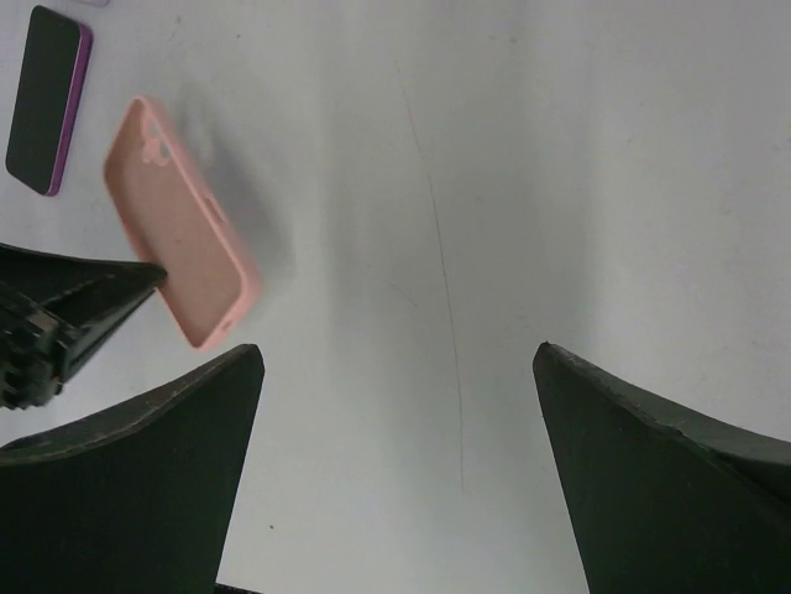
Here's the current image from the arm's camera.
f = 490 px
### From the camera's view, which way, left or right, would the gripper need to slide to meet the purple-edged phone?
Left.

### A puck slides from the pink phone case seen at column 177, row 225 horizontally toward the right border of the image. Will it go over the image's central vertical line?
Yes.

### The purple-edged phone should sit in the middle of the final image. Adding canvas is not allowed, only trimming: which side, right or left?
Right.

